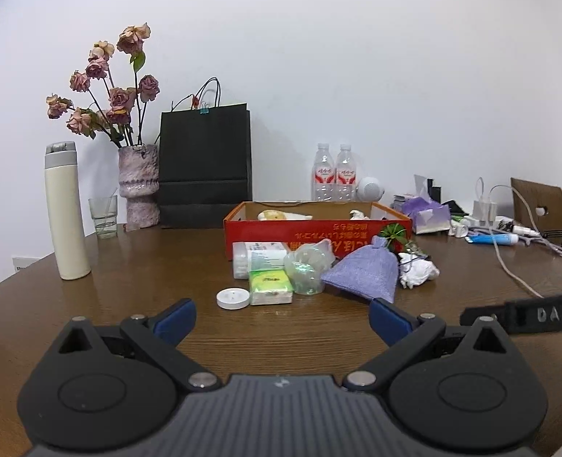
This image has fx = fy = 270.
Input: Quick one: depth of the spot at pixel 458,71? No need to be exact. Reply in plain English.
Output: The estimated depth of the spot at pixel 458,71 from the camera is 73 centimeters.
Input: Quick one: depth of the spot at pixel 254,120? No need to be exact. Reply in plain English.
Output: The estimated depth of the spot at pixel 254,120 from the camera is 77 centimeters.
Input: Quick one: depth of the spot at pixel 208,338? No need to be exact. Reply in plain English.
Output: The estimated depth of the spot at pixel 208,338 from the camera is 25 centimeters.
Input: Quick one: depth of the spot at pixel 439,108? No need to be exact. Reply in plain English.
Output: The estimated depth of the spot at pixel 439,108 from the camera is 76 centimeters.
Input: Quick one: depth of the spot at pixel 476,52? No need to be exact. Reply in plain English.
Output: The estimated depth of the spot at pixel 476,52 from the camera is 70 centimeters.
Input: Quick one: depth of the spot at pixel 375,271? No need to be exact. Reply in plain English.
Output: The estimated depth of the spot at pixel 375,271 from the camera is 32 centimeters.
